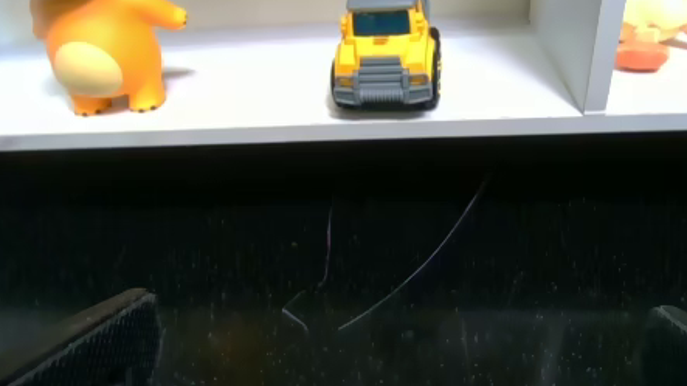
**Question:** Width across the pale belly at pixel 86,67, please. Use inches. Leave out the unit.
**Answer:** 1.6

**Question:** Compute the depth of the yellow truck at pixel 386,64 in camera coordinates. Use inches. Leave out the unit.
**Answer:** 10.7

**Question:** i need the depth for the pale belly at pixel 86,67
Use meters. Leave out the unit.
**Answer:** 0.305

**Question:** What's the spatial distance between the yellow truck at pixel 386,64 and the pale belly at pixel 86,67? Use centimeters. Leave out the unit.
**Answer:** 18.6

